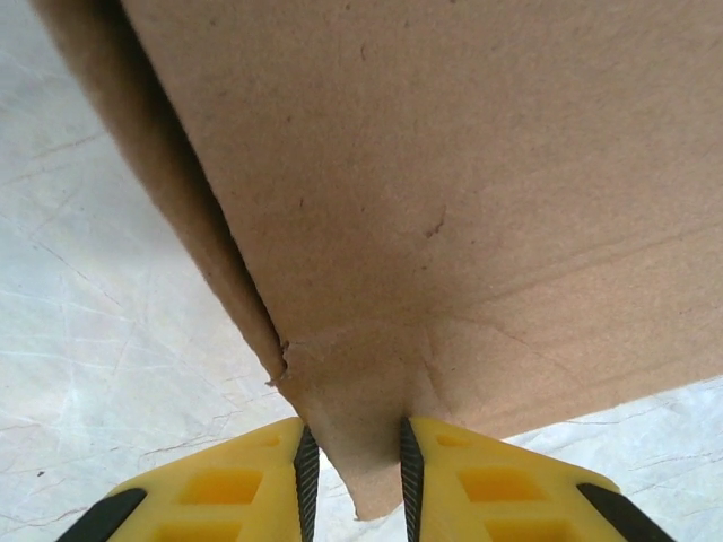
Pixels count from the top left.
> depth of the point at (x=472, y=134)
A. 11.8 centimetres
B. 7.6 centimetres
B
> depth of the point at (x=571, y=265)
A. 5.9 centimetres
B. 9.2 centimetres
B
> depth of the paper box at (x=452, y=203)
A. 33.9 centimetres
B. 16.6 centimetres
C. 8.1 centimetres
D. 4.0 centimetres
C
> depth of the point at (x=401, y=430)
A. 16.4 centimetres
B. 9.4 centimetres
B
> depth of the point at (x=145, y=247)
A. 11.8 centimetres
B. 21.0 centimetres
A
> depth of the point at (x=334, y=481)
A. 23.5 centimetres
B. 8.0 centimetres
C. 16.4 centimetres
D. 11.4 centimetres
C
